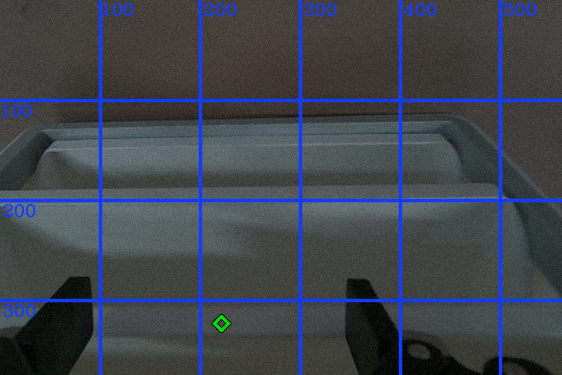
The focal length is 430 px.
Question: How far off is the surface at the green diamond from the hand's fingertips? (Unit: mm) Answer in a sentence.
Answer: The surface at the green diamond is 15 mm away.

